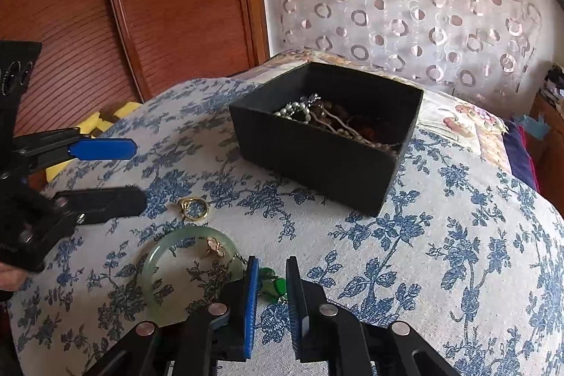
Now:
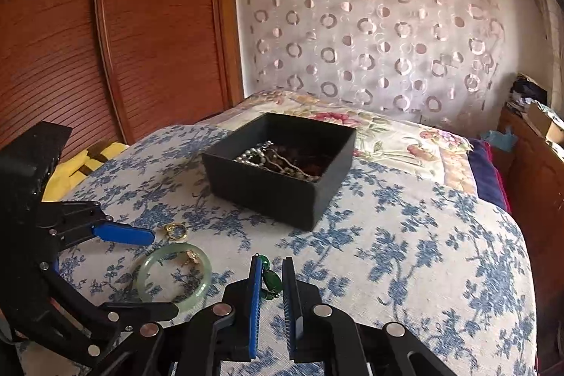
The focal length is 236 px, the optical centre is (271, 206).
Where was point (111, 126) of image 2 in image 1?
[126, 87]
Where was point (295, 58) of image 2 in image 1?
[324, 19]
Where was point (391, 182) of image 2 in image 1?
[455, 159]
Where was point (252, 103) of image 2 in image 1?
[279, 61]
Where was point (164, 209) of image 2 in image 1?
[180, 177]
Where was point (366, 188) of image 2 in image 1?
[431, 164]
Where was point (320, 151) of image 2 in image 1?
[376, 113]
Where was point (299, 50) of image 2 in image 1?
[328, 11]
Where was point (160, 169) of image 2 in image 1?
[177, 127]
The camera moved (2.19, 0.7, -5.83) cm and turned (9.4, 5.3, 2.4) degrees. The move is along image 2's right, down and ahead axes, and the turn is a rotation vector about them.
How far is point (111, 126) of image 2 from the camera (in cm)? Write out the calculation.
Same point in image 1: (126, 87)
Lens distortion: too large to triangulate
Estimated depth ≈ 76.7 cm
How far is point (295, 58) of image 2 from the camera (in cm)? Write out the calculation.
Same point in image 1: (324, 19)
Lens distortion: too large to triangulate
Estimated depth ≈ 182.0 cm
